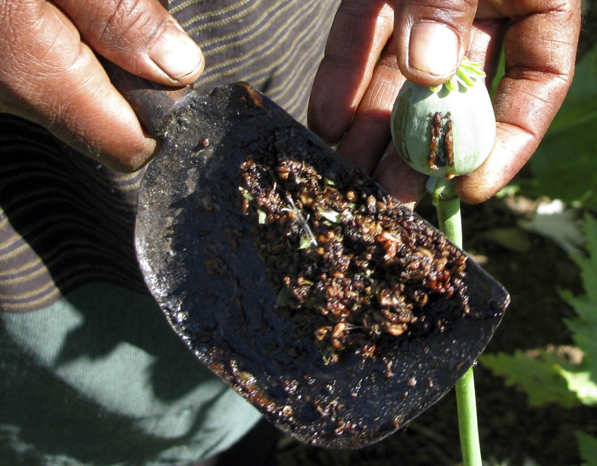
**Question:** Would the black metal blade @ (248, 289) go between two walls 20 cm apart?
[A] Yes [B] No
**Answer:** A

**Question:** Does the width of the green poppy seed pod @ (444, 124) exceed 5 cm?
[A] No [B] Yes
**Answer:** A

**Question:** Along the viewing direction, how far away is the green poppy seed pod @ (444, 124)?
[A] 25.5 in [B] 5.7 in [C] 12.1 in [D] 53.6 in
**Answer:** C

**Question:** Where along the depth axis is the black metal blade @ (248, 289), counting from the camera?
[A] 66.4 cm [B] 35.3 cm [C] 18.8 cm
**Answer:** B

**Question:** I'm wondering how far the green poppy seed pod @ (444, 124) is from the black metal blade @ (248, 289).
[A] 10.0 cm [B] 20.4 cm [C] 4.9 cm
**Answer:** A

